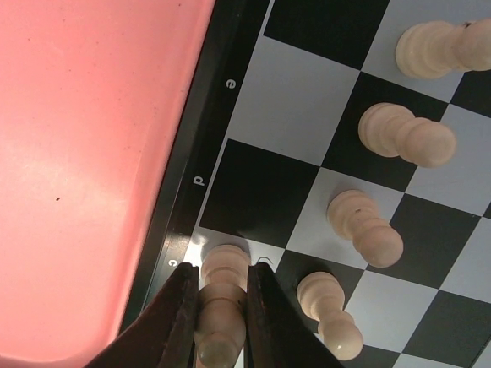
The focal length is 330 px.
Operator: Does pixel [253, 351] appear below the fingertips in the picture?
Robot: Yes.
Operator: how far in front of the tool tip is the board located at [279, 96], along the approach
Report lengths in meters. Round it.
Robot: Still 0.03 meters.
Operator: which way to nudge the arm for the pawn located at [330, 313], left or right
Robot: The pawn located at [330, 313]? right.
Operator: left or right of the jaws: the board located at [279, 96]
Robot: Right, as far as I can tell.
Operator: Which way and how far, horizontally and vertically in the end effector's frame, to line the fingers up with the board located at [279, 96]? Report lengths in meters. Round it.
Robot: Move the gripper 0.02 meters right and 0.05 meters up.
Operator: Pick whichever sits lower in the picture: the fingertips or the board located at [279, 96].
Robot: In the picture, the fingertips appear lower than the board located at [279, 96].
